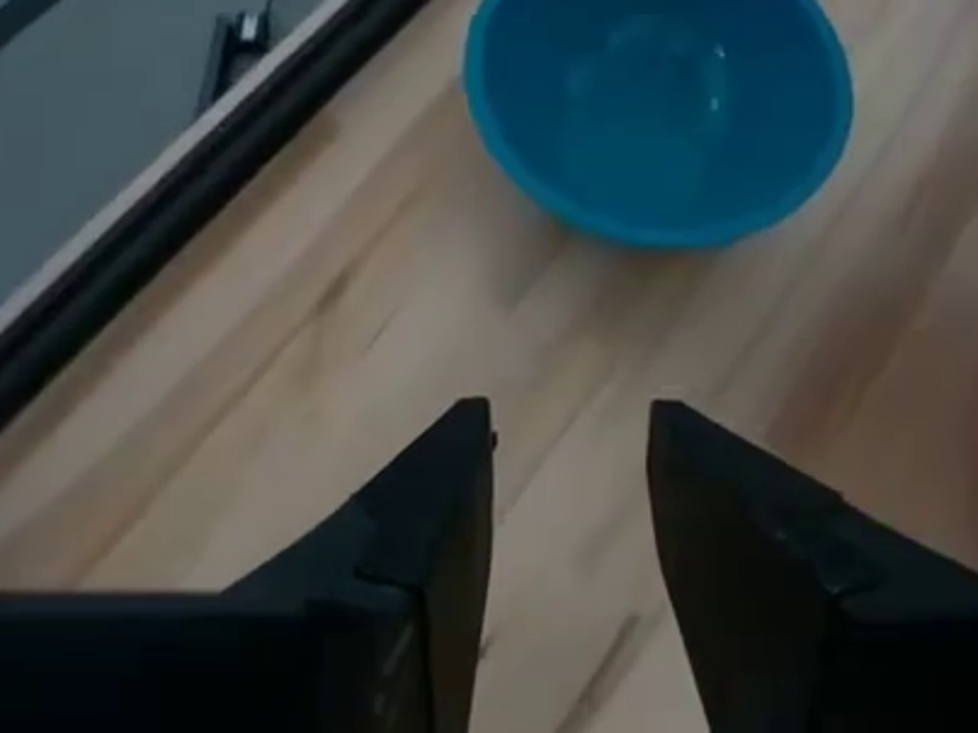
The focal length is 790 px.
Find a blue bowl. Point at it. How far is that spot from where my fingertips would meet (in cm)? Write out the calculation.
Where the fingertips would meet: pixel (588, 442), depth: about 11.0 cm
Blue bowl: pixel (658, 78), depth: about 37.0 cm
Ahead = object depth - fingertip depth = 37.0 - 11.0 = 26.0 cm
Right of the fingertips: about 5.7 cm
Down from the fingertips: about -12.6 cm
Total distance = sqrt(ahead^2 + right^2 + down^2) = sqrt(26.0^2 + 5.7^2 + (-12.6)^2) = 29.4 cm
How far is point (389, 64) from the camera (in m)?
0.384
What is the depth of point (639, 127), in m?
0.370
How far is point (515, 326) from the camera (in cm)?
33.9
